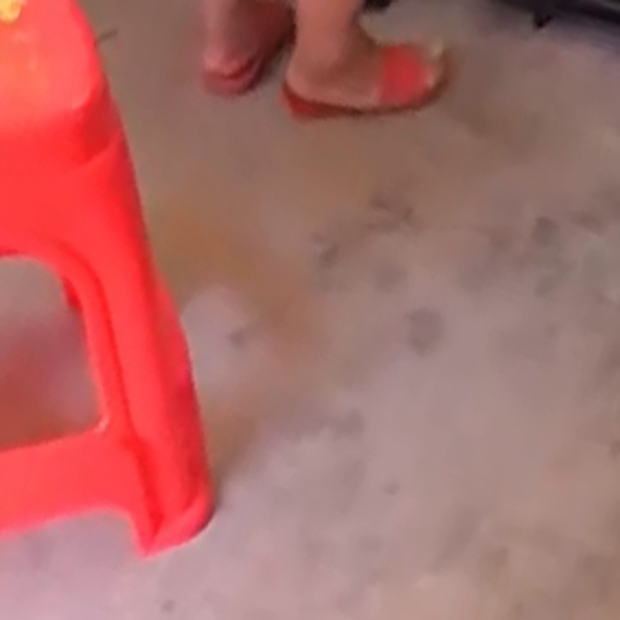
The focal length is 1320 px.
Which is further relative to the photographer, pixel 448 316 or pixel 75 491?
pixel 448 316

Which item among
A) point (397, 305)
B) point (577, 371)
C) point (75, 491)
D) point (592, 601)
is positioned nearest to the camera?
point (75, 491)

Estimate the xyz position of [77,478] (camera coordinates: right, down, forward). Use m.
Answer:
(-0.212, 0.154, 1.204)

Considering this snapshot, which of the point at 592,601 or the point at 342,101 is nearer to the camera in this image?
the point at 592,601

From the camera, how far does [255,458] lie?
1489 mm

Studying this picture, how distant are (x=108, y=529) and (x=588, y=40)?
117.5 cm

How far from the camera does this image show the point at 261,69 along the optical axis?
82.18 inches

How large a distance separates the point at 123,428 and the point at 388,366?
49.4cm

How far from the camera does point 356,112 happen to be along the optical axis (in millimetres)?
2036

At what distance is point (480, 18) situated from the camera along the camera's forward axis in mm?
2109

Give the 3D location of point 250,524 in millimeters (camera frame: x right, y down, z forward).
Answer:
(-59, 213, 1301)

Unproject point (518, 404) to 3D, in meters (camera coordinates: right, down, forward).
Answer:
(0.248, 0.112, 1.563)

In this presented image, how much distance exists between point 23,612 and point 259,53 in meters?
1.081

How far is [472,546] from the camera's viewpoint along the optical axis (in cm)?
140.1

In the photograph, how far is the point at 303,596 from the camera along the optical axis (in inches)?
48.39

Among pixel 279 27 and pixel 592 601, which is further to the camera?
pixel 279 27

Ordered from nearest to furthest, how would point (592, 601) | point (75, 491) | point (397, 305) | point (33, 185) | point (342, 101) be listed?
point (33, 185) < point (75, 491) < point (592, 601) < point (397, 305) < point (342, 101)

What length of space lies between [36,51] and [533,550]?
70.8 cm

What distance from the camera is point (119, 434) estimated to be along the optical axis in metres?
1.226

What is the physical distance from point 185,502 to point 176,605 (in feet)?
0.496

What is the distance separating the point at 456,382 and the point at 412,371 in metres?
0.060

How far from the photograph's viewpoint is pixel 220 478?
4.813 ft

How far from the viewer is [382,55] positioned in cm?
192.2
